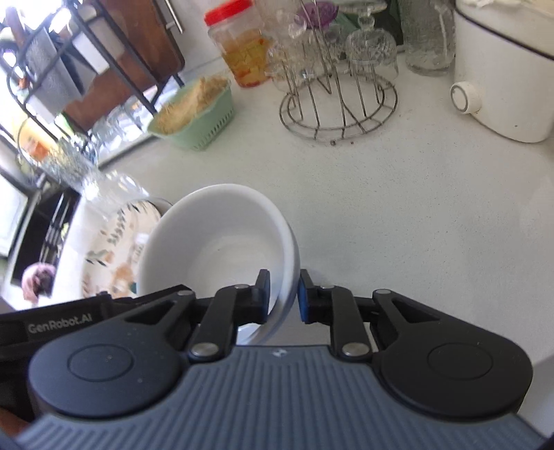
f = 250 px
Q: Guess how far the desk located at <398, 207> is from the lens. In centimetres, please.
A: 23.1 centimetres
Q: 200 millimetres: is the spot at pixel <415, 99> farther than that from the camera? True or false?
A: true
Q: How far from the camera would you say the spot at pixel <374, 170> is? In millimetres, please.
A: 261 millimetres
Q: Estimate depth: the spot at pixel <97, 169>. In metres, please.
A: 0.487 metres
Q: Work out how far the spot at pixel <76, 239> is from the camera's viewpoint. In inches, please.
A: 16.9 inches
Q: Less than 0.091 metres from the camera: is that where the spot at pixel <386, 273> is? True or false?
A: false
